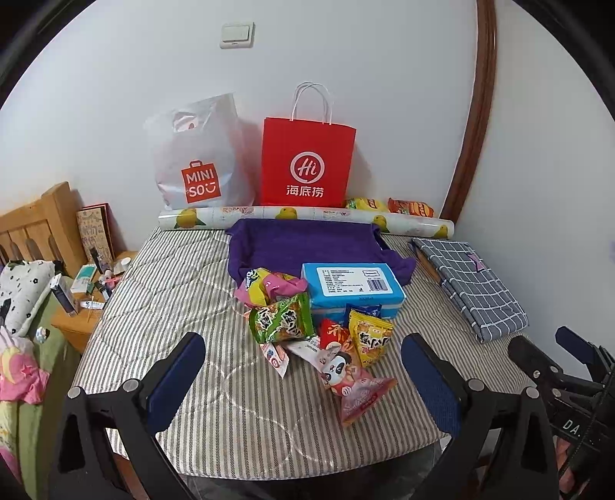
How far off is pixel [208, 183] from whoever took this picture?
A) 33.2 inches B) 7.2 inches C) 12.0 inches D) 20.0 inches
D
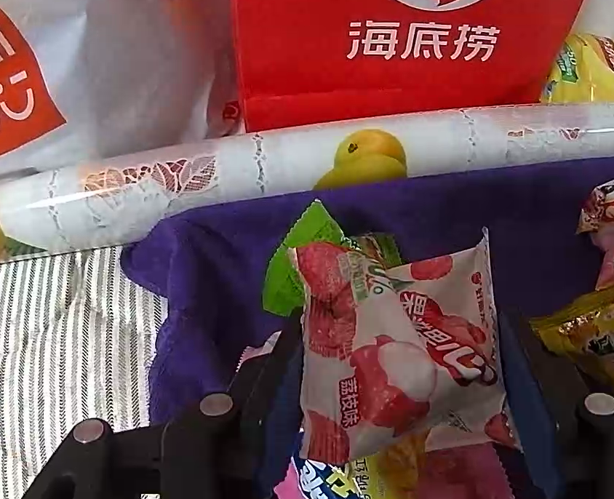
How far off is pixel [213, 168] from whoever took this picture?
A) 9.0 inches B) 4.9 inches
A
